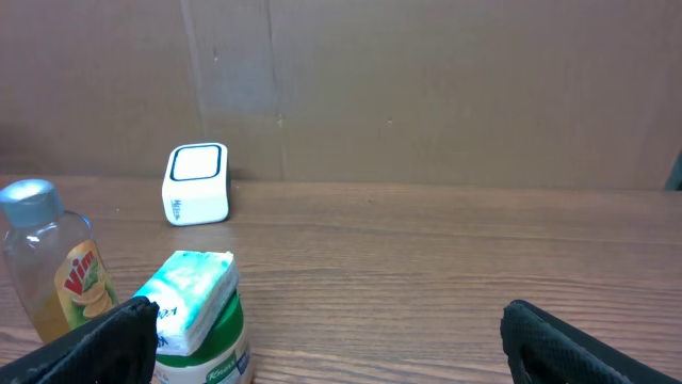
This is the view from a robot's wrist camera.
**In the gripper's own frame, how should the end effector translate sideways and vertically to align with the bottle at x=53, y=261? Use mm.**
Move the gripper 209 mm left and 80 mm down.

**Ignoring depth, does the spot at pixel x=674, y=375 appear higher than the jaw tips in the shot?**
No.

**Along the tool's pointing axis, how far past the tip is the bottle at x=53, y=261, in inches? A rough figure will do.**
The bottle at x=53, y=261: 5 in.

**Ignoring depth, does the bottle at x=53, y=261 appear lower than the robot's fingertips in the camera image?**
No.

